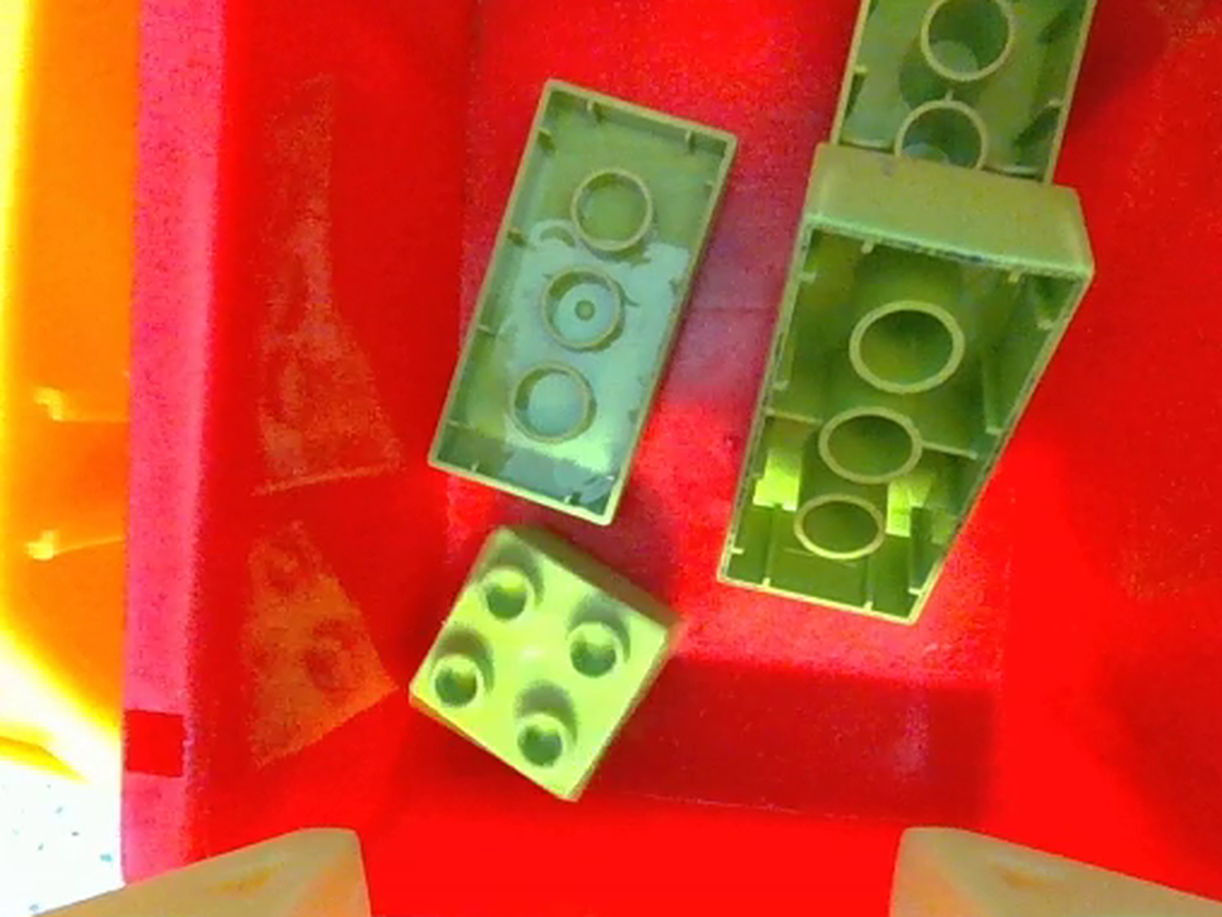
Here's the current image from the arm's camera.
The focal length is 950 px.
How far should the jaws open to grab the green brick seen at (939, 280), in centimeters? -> 3 cm
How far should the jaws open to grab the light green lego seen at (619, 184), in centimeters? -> 3 cm
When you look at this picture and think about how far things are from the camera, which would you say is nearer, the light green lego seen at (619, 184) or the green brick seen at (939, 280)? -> the green brick
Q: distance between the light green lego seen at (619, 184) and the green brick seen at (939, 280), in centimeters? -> 6 cm
